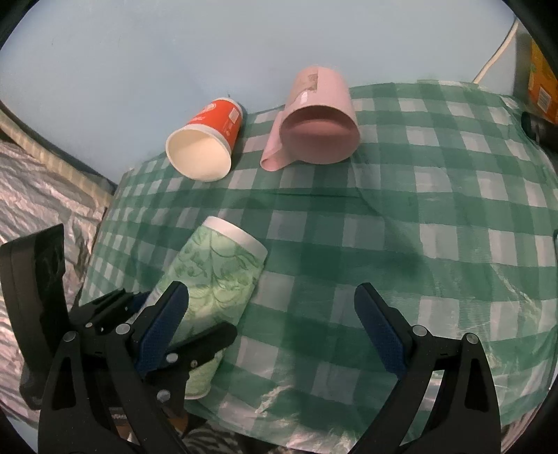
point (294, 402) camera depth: 0.13 metres.
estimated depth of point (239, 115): 0.28 metres.
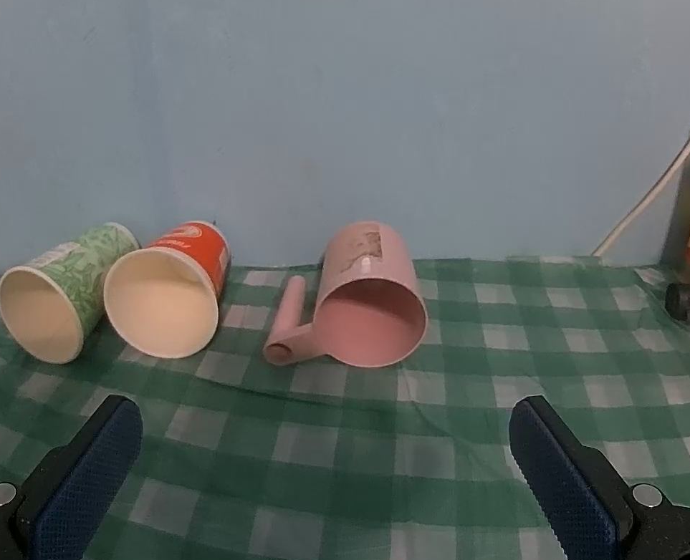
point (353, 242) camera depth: 0.32 metres.
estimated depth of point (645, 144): 0.34 metres.
